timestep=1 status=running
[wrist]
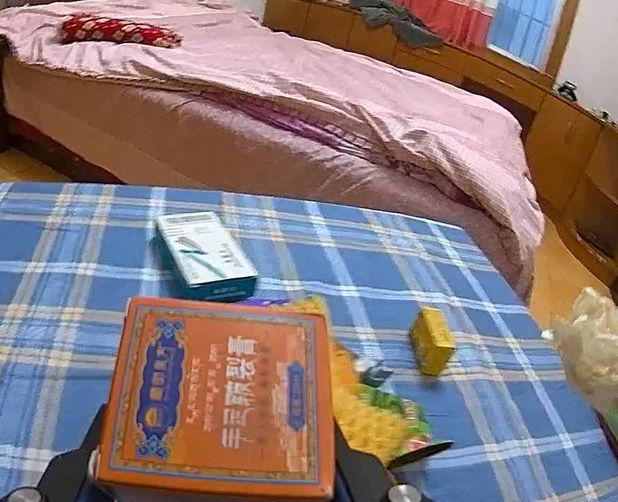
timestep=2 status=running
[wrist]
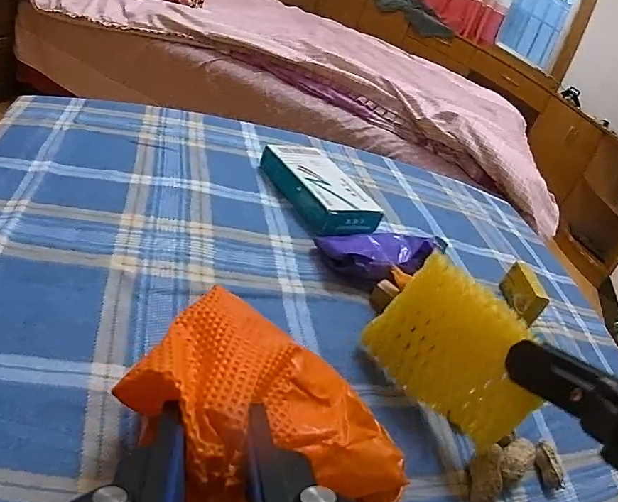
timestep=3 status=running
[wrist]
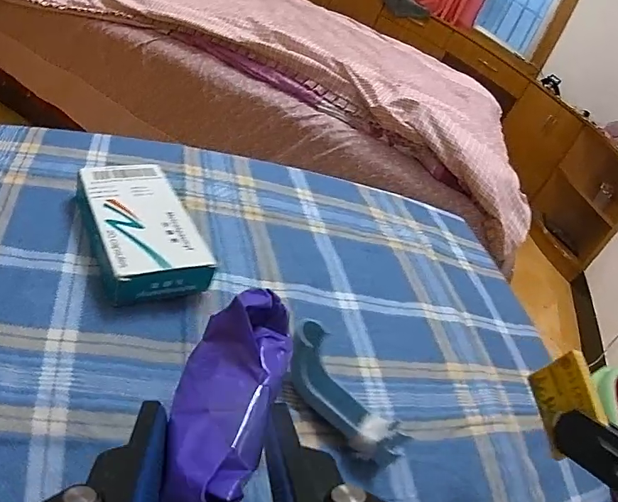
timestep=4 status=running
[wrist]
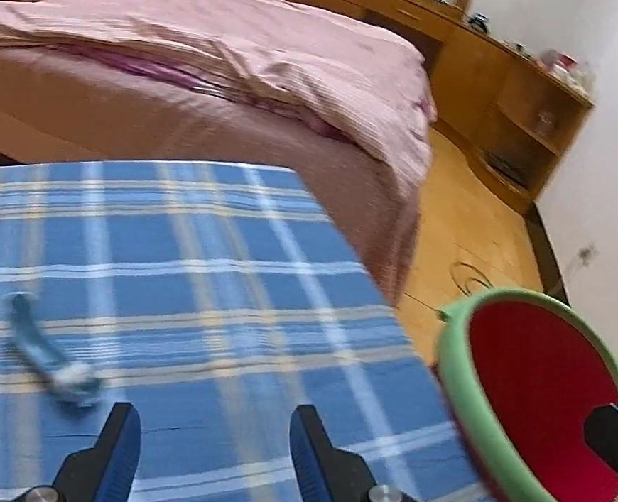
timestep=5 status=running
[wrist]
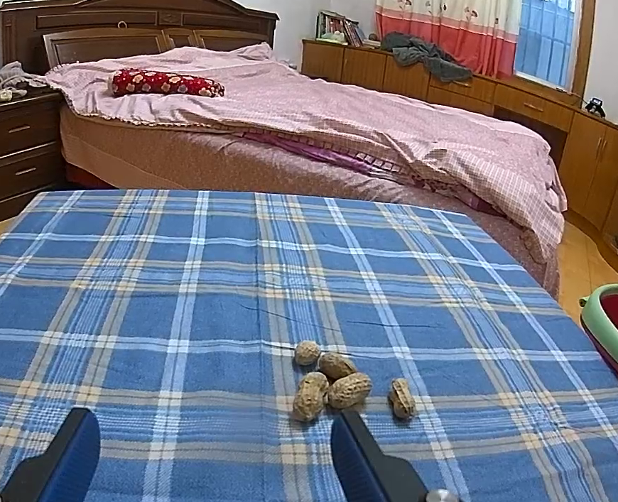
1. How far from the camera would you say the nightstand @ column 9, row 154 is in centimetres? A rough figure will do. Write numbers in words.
One hundred forty-six centimetres
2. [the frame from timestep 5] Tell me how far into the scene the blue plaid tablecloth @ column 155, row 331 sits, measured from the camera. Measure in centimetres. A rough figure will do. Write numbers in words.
Twenty-seven centimetres
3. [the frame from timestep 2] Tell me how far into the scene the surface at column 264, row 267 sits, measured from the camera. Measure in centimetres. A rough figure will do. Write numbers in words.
Twenty-three centimetres
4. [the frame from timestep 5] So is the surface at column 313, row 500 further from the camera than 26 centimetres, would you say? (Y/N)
N
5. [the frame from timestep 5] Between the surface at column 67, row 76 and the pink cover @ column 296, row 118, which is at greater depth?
The surface at column 67, row 76
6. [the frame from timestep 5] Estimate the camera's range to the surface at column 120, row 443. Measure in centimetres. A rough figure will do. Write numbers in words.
Nineteen centimetres
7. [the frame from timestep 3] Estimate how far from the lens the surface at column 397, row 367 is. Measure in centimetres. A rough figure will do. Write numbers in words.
Twenty-three centimetres
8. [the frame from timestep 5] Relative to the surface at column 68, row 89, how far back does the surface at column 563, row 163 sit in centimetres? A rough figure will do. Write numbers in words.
One hundred sixteen centimetres
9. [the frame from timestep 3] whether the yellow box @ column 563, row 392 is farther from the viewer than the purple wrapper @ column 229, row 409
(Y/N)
Y
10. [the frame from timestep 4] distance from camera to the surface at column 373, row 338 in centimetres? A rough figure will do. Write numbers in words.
Thirty-one centimetres
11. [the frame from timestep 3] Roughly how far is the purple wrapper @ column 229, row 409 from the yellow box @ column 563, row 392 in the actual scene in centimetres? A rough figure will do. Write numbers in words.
Fourteen centimetres
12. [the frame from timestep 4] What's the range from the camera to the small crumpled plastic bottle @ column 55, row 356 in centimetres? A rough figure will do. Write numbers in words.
Twenty centimetres
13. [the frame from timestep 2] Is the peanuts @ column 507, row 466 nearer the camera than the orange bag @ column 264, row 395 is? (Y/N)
N
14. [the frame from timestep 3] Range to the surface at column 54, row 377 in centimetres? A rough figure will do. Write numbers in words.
Fourteen centimetres
